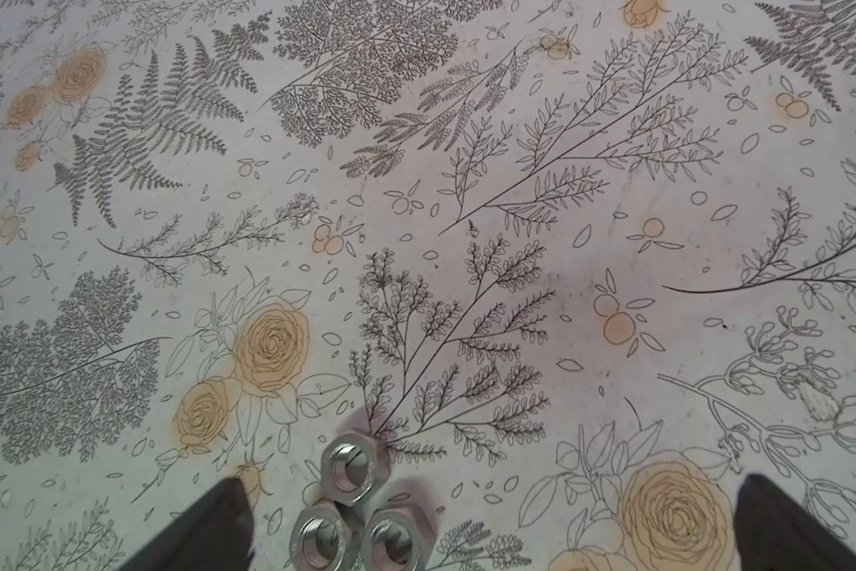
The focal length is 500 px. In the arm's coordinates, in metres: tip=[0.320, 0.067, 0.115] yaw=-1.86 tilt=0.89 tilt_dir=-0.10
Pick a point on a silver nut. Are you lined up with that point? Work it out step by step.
Silver nut: pixel (400, 538)
Going straight down, the gripper lands at: (557, 483)
Offset right in the picture ≈ -0.061 m
Offset up in the picture ≈ -0.019 m
Picture right, in the arm's axes = (cos(yaw), sin(yaw)) = (cos(-1.86), sin(-1.86)) = (-0.285, -0.958)
Picture up, in the arm's axes = (-sin(yaw), cos(yaw)) = (0.958, -0.285)
Move = offset right * picture right + offset up * picture up = -0.061 * (-0.285, -0.958) + (-0.019) * (0.958, -0.285) = (-0.001, 0.064) m
Target = tip + move = (0.320, 0.067) + (-0.001, 0.064) = (0.319, 0.131) m
Distance to move = sqrt((-0.001)^2 + 0.064^2) = 0.064 m
Lined up (within 0.02 m)? 0.064 >= 0.02, so no
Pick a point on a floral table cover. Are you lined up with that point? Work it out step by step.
Floral table cover: pixel (587, 140)
Going straight down, the gripper lands at: (557, 483)
Offset right in the picture ≈ 0.020 m
Offset up in the picture ≈ 0.135 m
Picture right, in the arm's axes = (cos(yaw), sin(yaw)) = (cos(-1.86), sin(-1.86)) = (-0.285, -0.958)
Picture up, in the arm's axes = (-sin(yaw), cos(yaw)) = (0.958, -0.285)
Move = offset right * picture right + offset up * picture up = 0.020 * (-0.285, -0.958) + 0.135 * (0.958, -0.285) = (0.124, -0.058) m
Target = tip + move = (0.320, 0.067) + (0.124, -0.058) = (0.444, 0.009) m
Distance to move = sqrt(0.124^2 + (-0.058)^2) = 0.137 m
Lined up (within 0.02 m)? 0.137 >= 0.02, so no
